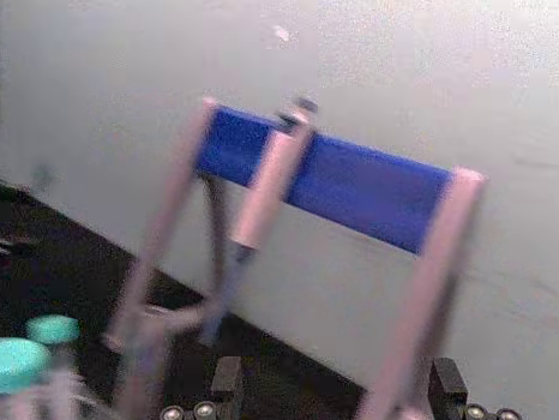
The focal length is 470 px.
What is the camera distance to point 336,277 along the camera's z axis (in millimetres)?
546

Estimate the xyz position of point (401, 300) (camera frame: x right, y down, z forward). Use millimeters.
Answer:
(132, 98, 500)

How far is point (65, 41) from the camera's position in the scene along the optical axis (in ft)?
2.715

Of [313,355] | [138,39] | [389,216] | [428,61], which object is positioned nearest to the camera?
[389,216]

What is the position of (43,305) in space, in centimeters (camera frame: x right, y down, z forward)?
(-27.2, 11.1, 56.3)

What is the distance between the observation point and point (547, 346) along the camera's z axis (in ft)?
1.363

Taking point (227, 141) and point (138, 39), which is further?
point (138, 39)

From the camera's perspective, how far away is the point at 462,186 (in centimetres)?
33.6

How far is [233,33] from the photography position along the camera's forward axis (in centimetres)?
60.8

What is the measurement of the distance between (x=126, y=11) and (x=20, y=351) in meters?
0.595

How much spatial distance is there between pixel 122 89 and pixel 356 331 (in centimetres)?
51.1

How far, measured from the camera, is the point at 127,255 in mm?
757

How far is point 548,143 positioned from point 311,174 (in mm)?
212

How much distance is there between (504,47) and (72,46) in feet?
2.260

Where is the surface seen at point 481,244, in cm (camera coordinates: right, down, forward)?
(19.6, 3.3, 44.3)

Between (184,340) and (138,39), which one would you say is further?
(138,39)

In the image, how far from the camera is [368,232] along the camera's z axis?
376 millimetres

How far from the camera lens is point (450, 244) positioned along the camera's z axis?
0.333m

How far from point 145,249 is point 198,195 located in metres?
0.185

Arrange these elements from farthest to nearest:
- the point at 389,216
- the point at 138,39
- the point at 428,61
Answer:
the point at 138,39
the point at 428,61
the point at 389,216

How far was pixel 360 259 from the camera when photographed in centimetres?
52.7

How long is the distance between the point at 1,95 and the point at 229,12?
60.1 centimetres
